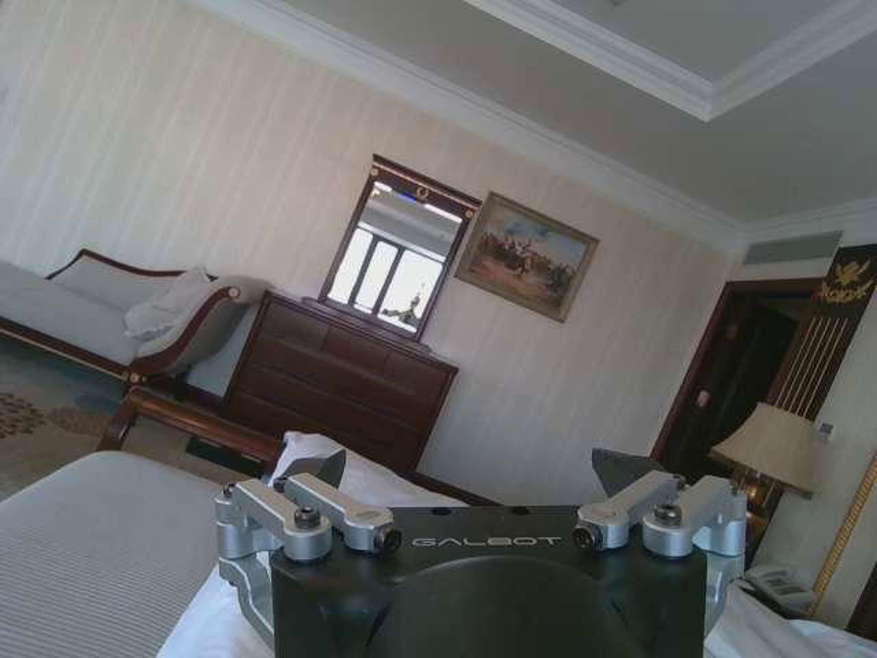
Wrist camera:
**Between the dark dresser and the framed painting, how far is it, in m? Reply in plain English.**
The framed painting and the dark dresser sit about 1.5 m from each other.

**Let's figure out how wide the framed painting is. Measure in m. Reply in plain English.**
The width across the framed painting works out to 0.8 m.

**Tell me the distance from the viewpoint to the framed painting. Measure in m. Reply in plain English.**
Along the camera's viewing axis, the framed painting is 3.5 m out.

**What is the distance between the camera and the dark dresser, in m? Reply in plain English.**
Relative to the camera, the dark dresser sits at a depth of 3.0 m.

